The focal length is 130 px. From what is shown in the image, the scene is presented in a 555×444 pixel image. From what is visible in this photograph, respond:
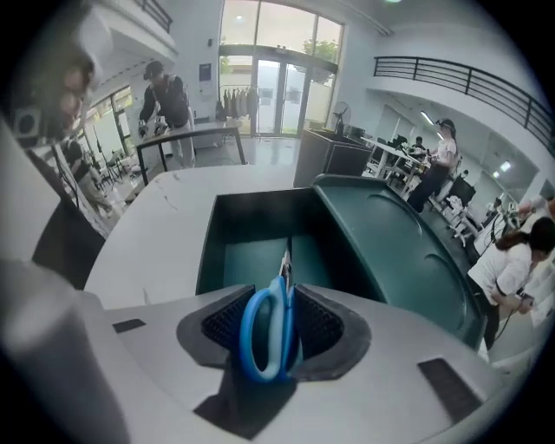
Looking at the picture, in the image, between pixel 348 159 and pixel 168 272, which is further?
pixel 348 159

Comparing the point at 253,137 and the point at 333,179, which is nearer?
the point at 333,179

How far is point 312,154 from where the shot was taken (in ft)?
0.654

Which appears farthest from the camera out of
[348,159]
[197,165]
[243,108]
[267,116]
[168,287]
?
[267,116]

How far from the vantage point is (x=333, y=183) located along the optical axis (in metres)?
0.167

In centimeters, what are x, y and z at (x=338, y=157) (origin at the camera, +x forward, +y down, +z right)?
(17.0, -9.2, 9.2)

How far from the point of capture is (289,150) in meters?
3.133

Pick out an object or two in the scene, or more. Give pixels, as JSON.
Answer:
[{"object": "scissors", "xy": [267, 335]}, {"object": "open dark green container", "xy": [247, 261]}]

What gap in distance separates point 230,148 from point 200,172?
10.523 ft

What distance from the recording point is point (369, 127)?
3.805 m

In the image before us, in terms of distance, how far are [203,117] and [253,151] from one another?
170.8 cm

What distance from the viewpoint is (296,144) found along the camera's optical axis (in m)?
3.631

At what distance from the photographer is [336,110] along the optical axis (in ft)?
9.377

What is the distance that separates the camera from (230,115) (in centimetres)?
281.9

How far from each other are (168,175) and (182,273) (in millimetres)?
319

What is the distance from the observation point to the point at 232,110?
2.717 metres

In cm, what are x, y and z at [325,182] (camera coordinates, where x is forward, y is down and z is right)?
(16.5, -5.0, 6.7)

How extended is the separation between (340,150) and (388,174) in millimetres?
3064
